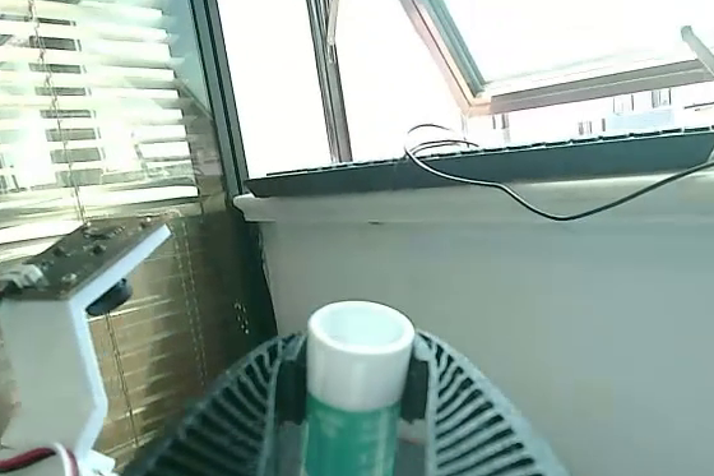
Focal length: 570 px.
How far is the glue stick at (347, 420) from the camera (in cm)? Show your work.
True size ≈ 1.8 cm
Endpoints: (306, 418), (397, 424)
Size in pixels = √((397 − 306)² + (424 − 418)²) = 91 px
Depth = focal length × true size ÷ size in pixels = 570 × 1.8 ÷ 91 = 11.3 cm
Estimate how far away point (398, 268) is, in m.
0.533
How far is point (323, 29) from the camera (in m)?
0.686
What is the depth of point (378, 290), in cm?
56.0
